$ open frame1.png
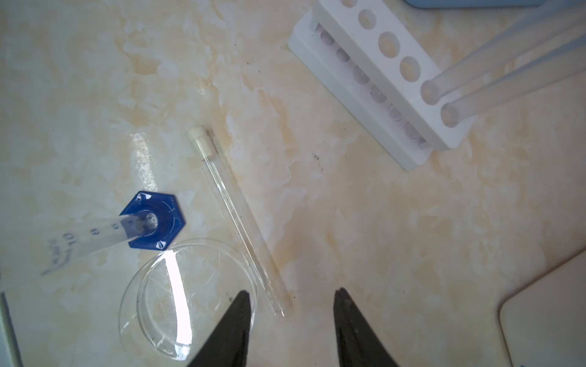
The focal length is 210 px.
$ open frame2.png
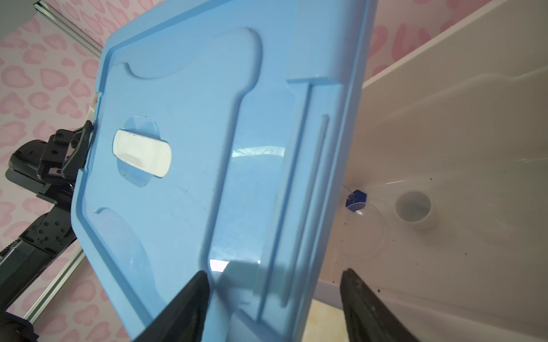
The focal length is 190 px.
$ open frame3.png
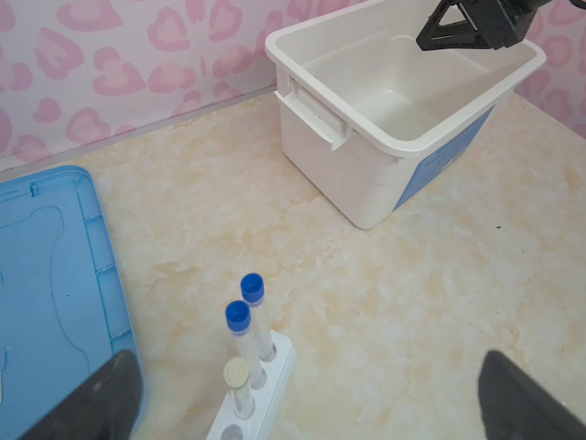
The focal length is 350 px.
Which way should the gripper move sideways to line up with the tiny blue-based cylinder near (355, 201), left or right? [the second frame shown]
right

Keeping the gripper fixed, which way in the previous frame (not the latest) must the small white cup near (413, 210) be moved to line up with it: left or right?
left

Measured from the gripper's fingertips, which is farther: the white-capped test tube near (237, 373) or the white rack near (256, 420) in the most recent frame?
the white rack

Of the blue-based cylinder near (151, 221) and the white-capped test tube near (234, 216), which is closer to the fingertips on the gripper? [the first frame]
the white-capped test tube

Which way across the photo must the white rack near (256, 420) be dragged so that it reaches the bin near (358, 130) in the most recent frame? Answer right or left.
right

